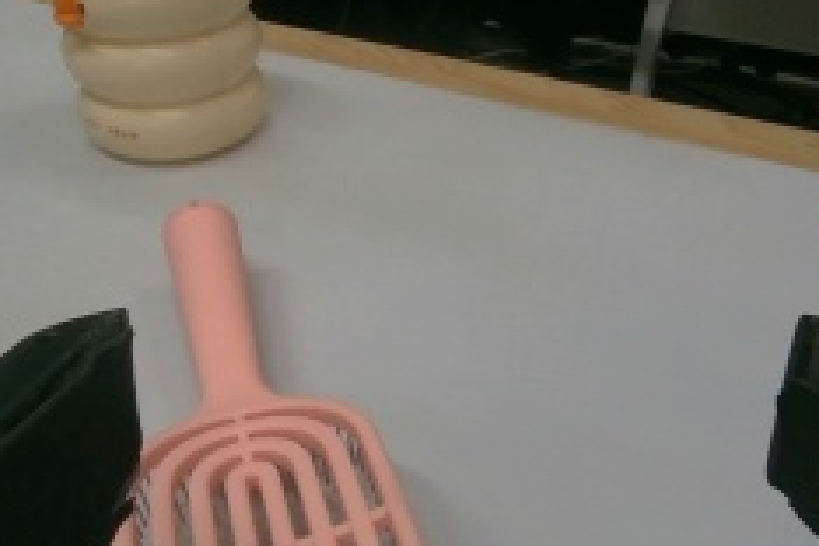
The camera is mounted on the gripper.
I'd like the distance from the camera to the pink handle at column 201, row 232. About 293 mm from the camera.
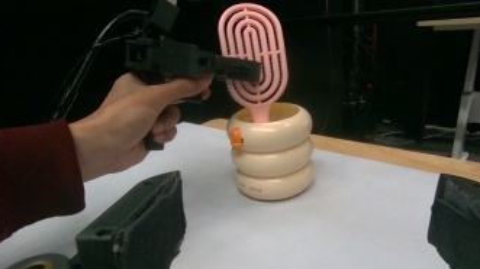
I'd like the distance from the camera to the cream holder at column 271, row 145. About 349 mm from the camera.
